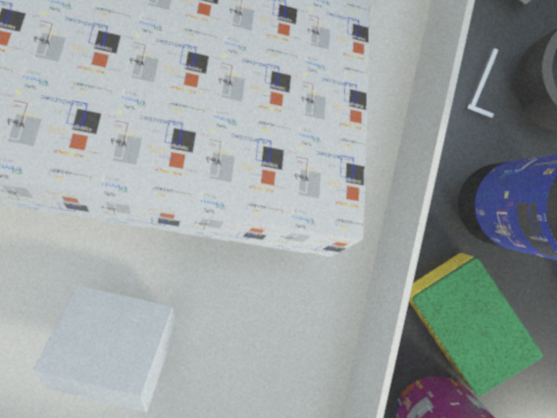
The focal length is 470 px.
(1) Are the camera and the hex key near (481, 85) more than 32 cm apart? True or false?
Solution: True
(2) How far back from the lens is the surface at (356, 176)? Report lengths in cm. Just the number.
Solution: 30.1
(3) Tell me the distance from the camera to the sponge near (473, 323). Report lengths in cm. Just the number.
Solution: 40.9
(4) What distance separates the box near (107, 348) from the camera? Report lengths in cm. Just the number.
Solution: 38.5
